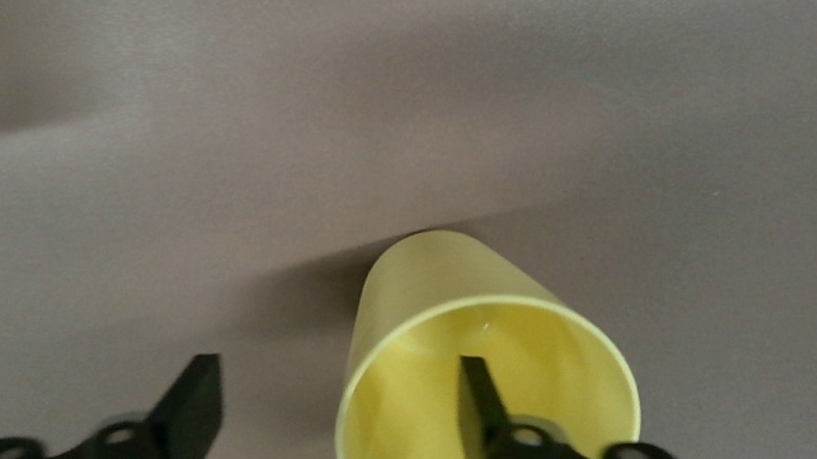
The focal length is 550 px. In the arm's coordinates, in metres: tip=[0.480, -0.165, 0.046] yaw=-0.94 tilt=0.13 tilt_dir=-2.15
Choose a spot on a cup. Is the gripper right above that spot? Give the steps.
Cup: at (480, 343)
Going straight down, the gripper lands at: (338, 399)
Gap right in the image ≈ 0.056 m
Gap up in the image ≈ -0.008 m (as if seen from straight overhead; perspective puts the point's pixel above the landing spot)
Image right, in the arm's axes = (cos(yaw), sin(yaw)) = (cos(-0.94), sin(-0.94)) = (0.590, -0.808)
Image up, in the arm's axes = (-sin(yaw), cos(yaw)) = (0.808, 0.590)
Move = gap right · image right + gap up · image up = 0.056 · (0.590, -0.808) + (-0.008) · (0.808, 0.590) = (0.027, -0.050) m
Goal = tip + move = (0.480, -0.165) + (0.027, -0.050) = (0.507, -0.215) m
Distance to move = √(0.027² + (-0.050)²) = 0.057 m
Lined up (within 0.02 m)? 0.057 ≥ 0.02, so no
